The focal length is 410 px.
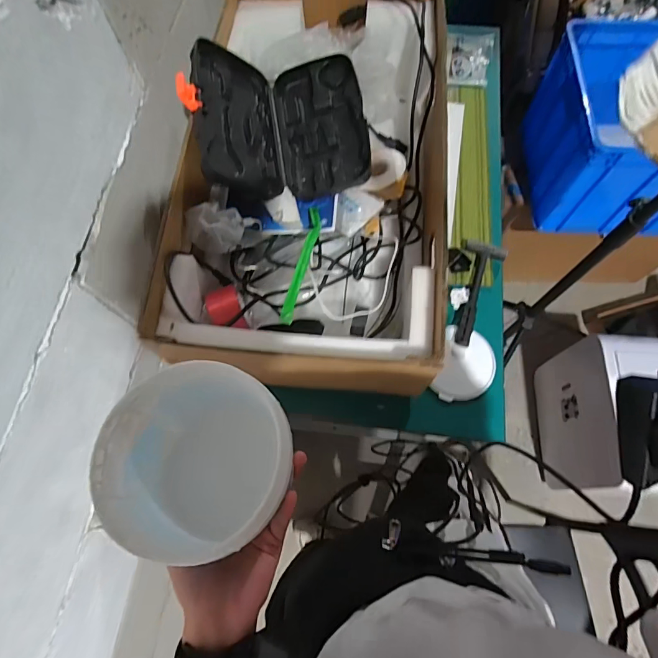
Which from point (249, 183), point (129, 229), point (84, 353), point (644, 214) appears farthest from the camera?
point (644, 214)

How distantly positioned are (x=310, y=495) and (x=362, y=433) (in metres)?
0.247

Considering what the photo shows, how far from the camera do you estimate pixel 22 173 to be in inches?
15.30

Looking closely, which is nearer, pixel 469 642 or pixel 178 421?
pixel 469 642

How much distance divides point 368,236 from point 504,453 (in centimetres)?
101.7

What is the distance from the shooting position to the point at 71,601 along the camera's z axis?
531 millimetres

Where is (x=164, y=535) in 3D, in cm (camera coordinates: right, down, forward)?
(-11.5, 14.5, 28.6)

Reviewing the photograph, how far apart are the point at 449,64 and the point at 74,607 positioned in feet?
3.951

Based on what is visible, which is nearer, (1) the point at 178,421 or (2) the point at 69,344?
(1) the point at 178,421

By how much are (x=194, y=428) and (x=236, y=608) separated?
0.473 feet

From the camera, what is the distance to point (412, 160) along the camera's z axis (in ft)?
2.347

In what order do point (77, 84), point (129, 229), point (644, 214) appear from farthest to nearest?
point (644, 214) > point (129, 229) > point (77, 84)

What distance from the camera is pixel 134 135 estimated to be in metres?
0.559

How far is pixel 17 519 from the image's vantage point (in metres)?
0.433

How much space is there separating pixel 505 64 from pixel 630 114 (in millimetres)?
1272

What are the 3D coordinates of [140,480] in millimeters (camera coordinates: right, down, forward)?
(-141, 113, 305)

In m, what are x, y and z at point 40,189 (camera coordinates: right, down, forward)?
(-0.292, -0.141, 0.413)

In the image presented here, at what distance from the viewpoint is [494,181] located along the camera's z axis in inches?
32.48

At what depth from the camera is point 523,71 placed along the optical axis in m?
1.164

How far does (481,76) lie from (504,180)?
0.303m

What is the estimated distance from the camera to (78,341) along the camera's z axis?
0.497m

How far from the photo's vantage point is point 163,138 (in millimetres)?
624
